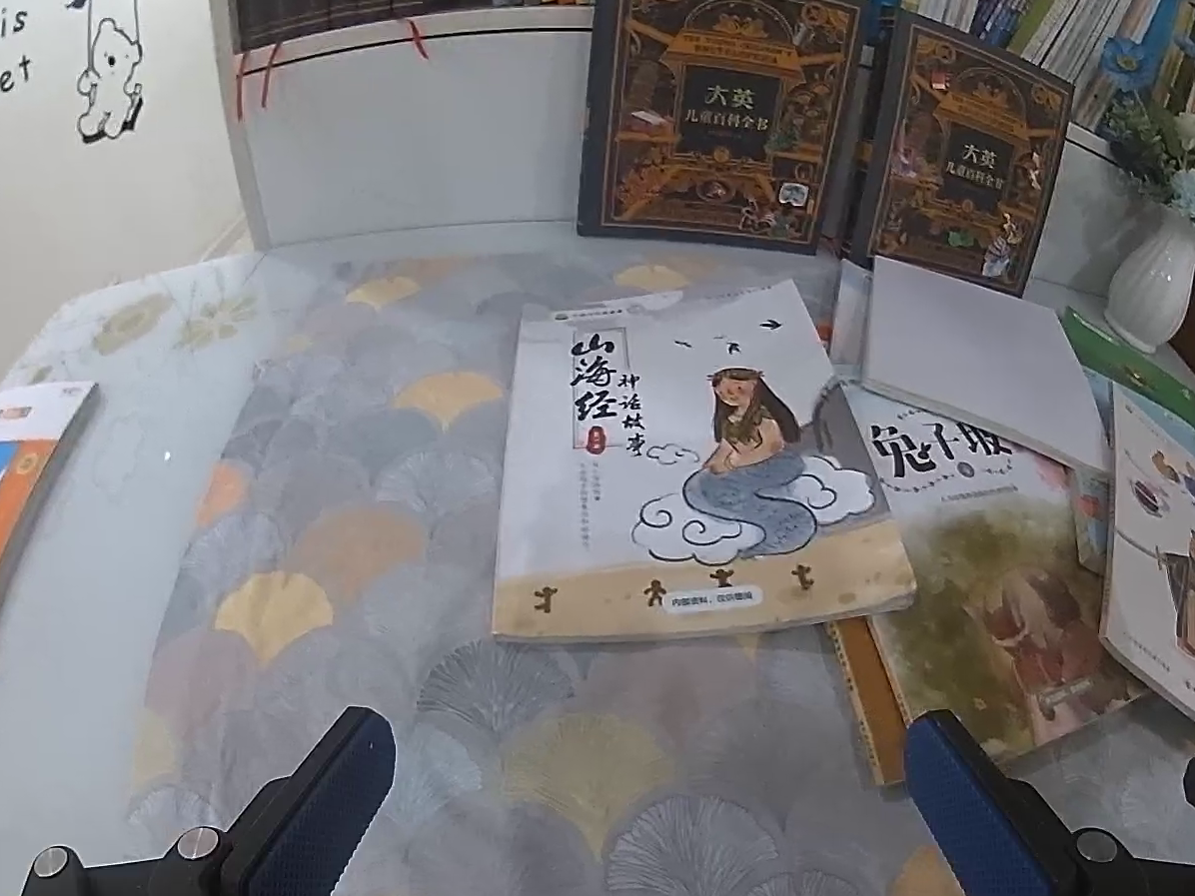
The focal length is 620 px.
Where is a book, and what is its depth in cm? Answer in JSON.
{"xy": [719, 471], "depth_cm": 27.1}
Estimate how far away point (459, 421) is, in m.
0.294
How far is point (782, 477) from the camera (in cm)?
26.4
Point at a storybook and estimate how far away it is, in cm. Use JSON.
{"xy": [997, 638], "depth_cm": 22.8}
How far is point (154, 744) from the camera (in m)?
0.176
